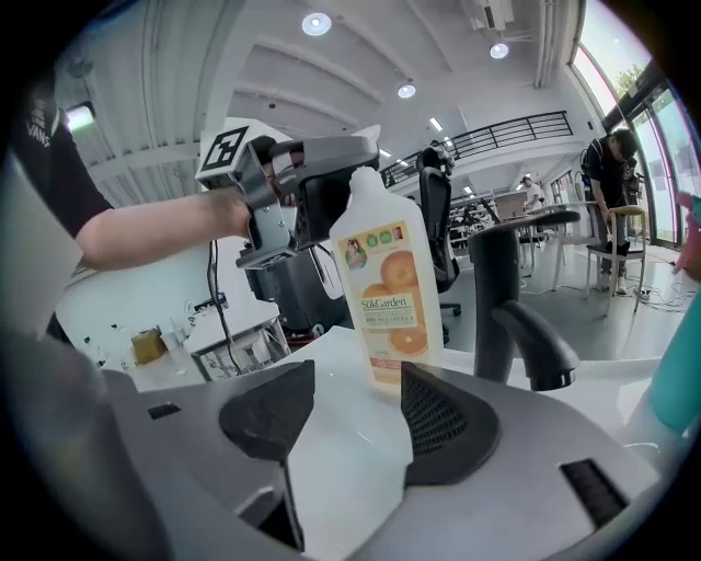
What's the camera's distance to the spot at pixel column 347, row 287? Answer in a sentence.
The distance between the lens and the spot at pixel column 347, row 287 is 7.0in.
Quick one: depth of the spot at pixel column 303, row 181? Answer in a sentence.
The range from the camera to the spot at pixel column 303, row 181 is 6.1in.
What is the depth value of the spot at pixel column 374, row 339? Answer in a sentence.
The estimated depth of the spot at pixel column 374, row 339 from the camera is 6.9in.
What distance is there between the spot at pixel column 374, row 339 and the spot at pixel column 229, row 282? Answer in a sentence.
As the crow flies, the spot at pixel column 374, row 339 to the spot at pixel column 229, row 282 is 66.3in.
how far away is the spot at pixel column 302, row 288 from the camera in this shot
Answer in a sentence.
The spot at pixel column 302, row 288 is at a depth of 53.9in.
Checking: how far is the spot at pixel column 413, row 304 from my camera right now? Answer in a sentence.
Looking through the camera, the spot at pixel column 413, row 304 is about 5.9in away.
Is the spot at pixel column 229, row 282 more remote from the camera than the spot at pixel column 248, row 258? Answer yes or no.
yes
